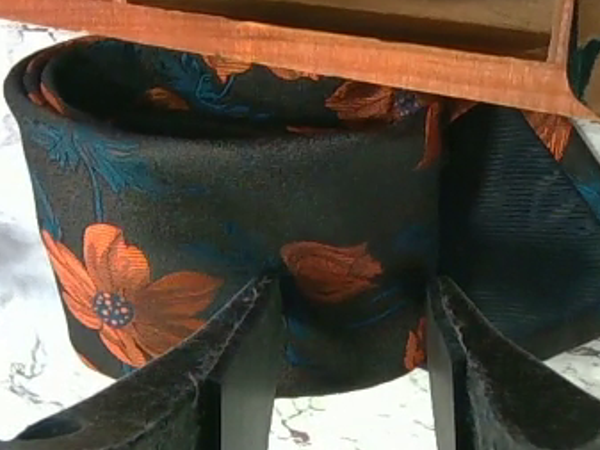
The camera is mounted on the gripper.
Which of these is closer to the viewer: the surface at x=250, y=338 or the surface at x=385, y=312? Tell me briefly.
It's the surface at x=250, y=338.
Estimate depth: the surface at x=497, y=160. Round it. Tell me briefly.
15 centimetres, roughly.
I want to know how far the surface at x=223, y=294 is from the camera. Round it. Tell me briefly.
15 centimetres from the camera.
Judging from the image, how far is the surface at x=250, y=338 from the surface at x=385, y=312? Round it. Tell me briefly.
About 4 centimetres apart.
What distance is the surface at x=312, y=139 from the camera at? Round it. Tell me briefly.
The depth is 12 centimetres.
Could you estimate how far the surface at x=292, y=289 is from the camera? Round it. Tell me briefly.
I'd say 14 centimetres.
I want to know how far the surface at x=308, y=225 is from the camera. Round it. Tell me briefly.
The depth is 13 centimetres.
